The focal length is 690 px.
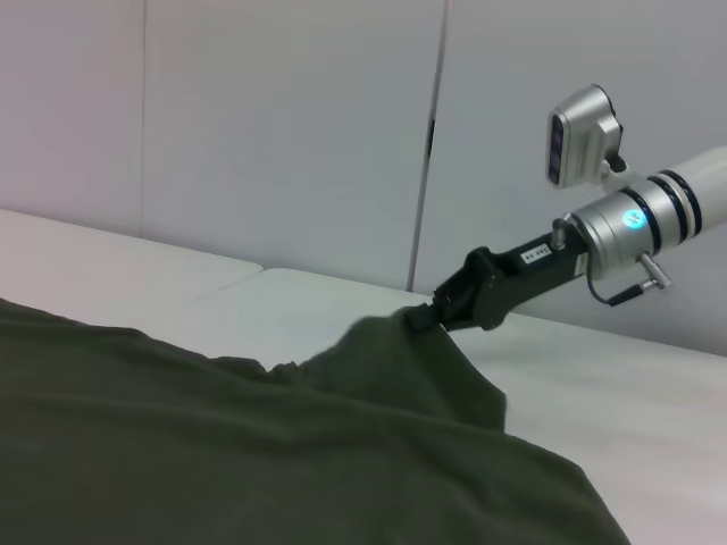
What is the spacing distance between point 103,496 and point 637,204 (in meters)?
0.416

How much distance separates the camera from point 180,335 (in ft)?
2.050

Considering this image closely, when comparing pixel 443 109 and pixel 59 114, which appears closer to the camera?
pixel 443 109

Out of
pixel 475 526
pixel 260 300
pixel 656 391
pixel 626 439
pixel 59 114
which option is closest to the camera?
pixel 475 526

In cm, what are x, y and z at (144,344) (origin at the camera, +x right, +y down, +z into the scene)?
(-17.3, 5.5, 57.1)

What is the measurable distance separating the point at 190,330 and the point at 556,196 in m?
0.423

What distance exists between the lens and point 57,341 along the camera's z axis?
22.70 inches

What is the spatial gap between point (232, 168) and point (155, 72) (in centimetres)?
15.9

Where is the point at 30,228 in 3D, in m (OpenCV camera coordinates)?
(-0.432, -0.064, 0.927)

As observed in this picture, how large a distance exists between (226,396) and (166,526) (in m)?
0.144

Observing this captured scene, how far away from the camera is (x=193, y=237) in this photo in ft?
3.067

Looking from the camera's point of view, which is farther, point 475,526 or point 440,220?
point 440,220

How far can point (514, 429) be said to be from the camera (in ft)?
1.700

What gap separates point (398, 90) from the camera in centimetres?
80.4

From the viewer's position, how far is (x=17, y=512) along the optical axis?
358 mm

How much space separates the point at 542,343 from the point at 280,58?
0.455 meters

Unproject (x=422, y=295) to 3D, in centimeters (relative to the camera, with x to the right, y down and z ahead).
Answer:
(8.0, 2.2, 83.3)

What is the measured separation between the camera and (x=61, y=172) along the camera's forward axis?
975 mm

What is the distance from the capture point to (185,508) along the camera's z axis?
37.6 cm

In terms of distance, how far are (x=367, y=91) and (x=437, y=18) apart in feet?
0.367

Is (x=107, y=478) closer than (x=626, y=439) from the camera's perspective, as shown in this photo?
Yes

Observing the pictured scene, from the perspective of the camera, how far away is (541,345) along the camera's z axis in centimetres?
70.6

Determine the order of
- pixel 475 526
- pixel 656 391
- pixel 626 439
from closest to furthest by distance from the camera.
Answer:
pixel 475 526, pixel 626 439, pixel 656 391
